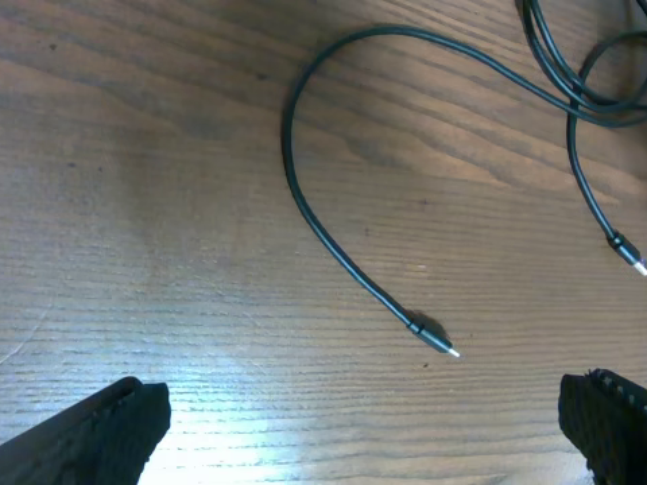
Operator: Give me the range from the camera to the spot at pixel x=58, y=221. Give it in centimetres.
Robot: 18.9 centimeters
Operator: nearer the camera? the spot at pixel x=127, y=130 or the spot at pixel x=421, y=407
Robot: The spot at pixel x=127, y=130
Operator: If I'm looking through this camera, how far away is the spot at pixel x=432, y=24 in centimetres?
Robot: 24.1 centimeters
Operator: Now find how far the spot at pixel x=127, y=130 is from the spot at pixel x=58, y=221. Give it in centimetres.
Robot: 4.7 centimeters
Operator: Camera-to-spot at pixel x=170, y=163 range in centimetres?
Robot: 20.1 centimeters
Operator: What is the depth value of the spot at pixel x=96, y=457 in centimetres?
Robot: 8.0 centimeters
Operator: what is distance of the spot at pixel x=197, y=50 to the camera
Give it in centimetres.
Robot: 20.4 centimeters
